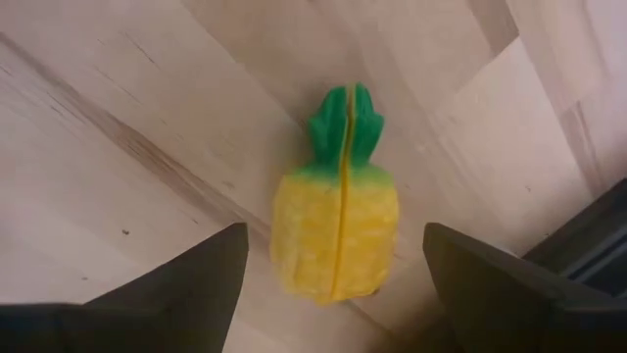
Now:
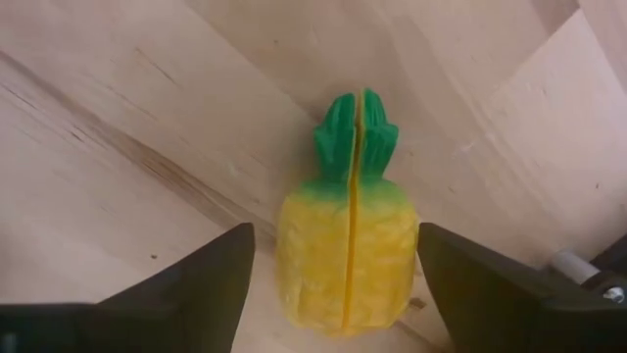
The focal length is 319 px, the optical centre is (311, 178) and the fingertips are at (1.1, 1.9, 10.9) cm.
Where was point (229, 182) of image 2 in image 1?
[205, 166]
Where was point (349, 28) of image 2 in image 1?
[324, 33]
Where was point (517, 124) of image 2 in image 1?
[465, 130]
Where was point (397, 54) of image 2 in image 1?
[364, 60]
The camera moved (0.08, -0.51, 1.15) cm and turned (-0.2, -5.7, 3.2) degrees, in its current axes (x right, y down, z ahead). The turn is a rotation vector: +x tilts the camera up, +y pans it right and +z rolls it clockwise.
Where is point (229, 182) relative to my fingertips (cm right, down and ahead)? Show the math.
Same point in image 1: (205, 166)
Lens distortion: small
With the camera's turn undone = (205, 166) rotated by (0.2, 5.7, -3.2) degrees = (239, 170)
Shift in y = 170 - 182 = -12 px
Pixels from centre = 170 - 178 = -8 px
Depth = (focal length · move down - pixels from centre · move ahead) / shift = (319 · (-0.51) - (-8) · 1.15) / (-12) = (-162.69 - (-9.2)) / (-12) = -153.49 / (-12) = 12.8 cm
Right of the camera = (x - centre x) · depth / focal length = (229 - 311) · 12.8 / 319 = -3.3 cm
Down from the camera = (y - centre y) · depth / focal length = (182 - 178) · 12.8 / 319 = 0.2 cm
Offset = (right, down, depth) - fingertips = (-3.3, 0.2, 12.8) - (1.1, 1.9, 10.9) = (-4.4, -1.7, 1.9) cm
Is that point where the fingertips would close? no
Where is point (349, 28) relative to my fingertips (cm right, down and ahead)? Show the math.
Same point in image 1: (324, 33)
Lens distortion: small
With the camera's turn undone = (324, 33) rotated by (0.2, 5.7, -3.2) degrees = (348, 29)
Shift in x = 348 - 349 = -1 px, too small to triangulate
Estimated depth ≈ 10.8 cm
Right of the camera = (x - centre x) · depth / focal length = (349 - 311) · 10.8 / 319 = 1.3 cm
Down from the camera = (y - centre y) · depth / focal length = (28 - 178) · 10.8 / 319 = -5.1 cm
Offset = (right, down, depth) - fingertips = (1.3, -5.1, 10.8) - (1.1, 1.9, 10.9) = (0.2, -7.0, -0.1) cm
Is that point where the fingertips would close? no
